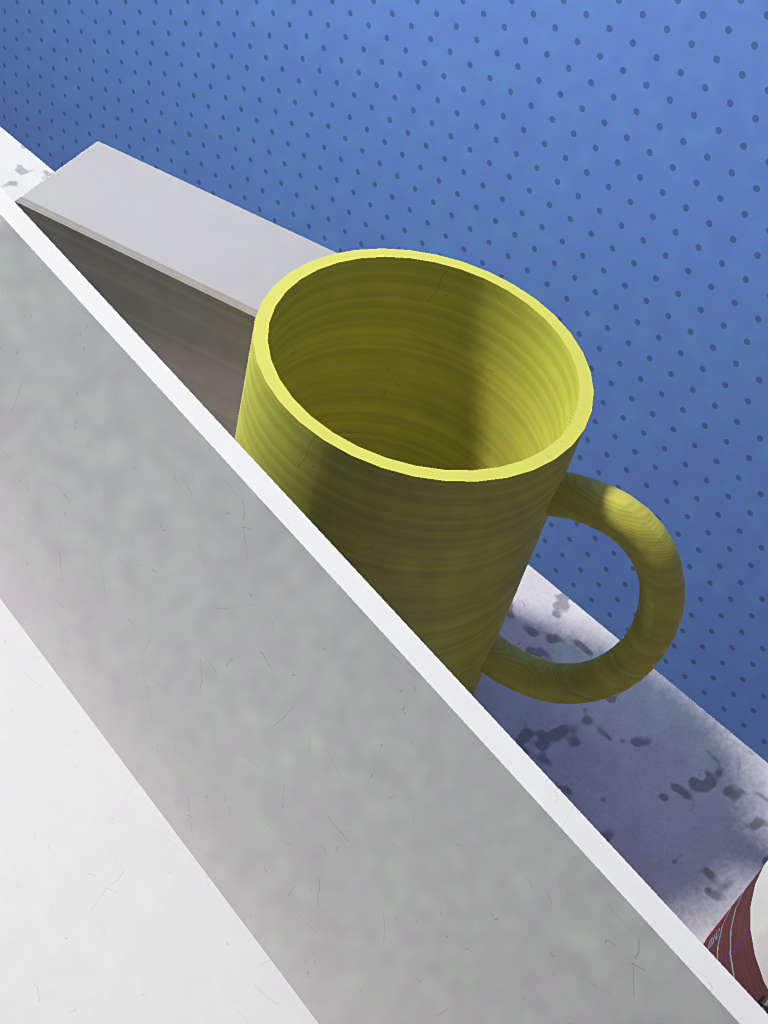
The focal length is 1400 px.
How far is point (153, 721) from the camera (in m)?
0.303
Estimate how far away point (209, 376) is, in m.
0.380
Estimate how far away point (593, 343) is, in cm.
51.7
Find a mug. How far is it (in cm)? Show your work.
Pixel: (445, 405)
Endpoints: (295, 270), (658, 661)
Span in the image = √((658 - 295)² + (661 - 270)²) = 534 px
Physical span ≈ 11.9 cm
Depth = focal length × physical span / span in the image = 1400 × 11.9 / 534 = 31.2 cm
